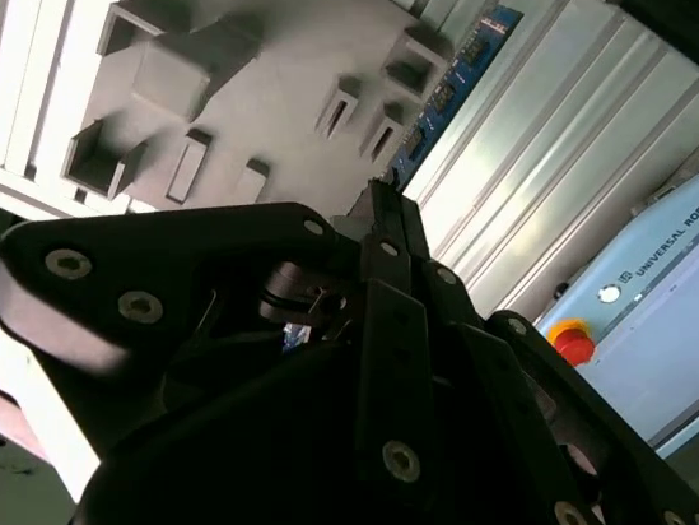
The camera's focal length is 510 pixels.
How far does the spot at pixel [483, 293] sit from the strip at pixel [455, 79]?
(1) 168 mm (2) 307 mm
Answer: 2
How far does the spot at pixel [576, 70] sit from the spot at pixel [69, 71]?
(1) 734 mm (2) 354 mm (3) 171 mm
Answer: 2
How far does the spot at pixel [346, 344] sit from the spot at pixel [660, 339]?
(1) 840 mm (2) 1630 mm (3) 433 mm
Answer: 3
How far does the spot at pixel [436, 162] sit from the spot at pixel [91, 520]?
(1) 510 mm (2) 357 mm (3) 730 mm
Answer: 2
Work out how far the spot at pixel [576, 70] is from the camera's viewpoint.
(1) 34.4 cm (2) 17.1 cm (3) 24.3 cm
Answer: 1
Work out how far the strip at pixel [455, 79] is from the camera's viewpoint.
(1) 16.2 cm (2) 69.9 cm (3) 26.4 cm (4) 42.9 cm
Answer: 1
